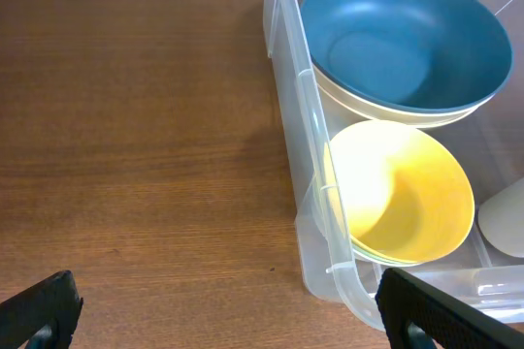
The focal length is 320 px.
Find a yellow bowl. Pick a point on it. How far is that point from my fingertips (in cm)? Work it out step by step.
Where the fingertips would meet: at (228, 287), depth ~ 9.5 cm
Yellow bowl: at (402, 180), depth ~ 29.9 cm
Ahead = object depth - fingertip depth = 29.9 - 9.5 = 20.4 cm
Right of the fingertips ~ 16.3 cm
Down from the fingertips ~ -2.9 cm
Total distance = sqrt(ahead**2 + right**2 + down**2) = sqrt(20.4**2 + 16.3**2 + (-2.9)**2) = 26.3 cm
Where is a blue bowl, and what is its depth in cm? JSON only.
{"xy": [417, 53], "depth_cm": 36.2}
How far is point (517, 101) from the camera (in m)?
0.375
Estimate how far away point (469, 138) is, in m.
0.351
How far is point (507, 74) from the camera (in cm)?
28.1
